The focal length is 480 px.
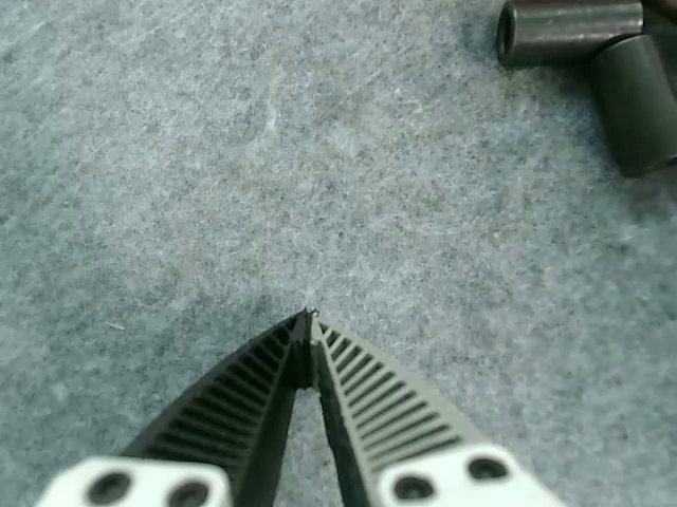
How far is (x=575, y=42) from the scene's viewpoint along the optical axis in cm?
13.1

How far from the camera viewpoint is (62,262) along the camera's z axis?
5.92 inches

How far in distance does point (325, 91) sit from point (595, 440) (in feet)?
0.418

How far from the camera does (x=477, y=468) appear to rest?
0.240 feet

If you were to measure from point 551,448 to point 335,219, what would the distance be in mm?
88

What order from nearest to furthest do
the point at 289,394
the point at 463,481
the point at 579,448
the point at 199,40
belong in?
the point at 463,481 → the point at 289,394 → the point at 579,448 → the point at 199,40

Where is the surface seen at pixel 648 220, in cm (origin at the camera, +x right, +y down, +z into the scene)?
(8.8, -0.9, 13.6)

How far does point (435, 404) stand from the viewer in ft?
0.291

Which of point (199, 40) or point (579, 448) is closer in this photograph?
point (579, 448)

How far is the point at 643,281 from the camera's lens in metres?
0.134

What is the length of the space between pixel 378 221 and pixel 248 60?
0.066 meters

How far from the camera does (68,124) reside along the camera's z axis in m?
0.156

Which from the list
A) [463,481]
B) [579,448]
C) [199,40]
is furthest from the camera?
[199,40]

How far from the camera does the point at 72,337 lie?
0.147 m

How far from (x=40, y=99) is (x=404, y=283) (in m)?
0.133

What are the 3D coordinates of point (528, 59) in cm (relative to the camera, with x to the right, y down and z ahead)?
(5.4, -5.5, 13.6)

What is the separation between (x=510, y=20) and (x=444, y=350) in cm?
9.5

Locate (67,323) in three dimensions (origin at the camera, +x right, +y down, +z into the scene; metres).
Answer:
(-0.084, 0.022, 0.148)

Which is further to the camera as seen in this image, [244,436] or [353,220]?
[353,220]

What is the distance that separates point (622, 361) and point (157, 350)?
13.4cm

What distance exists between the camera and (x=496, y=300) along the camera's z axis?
13.7cm

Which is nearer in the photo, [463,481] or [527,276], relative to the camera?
[463,481]

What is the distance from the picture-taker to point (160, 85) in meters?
0.154
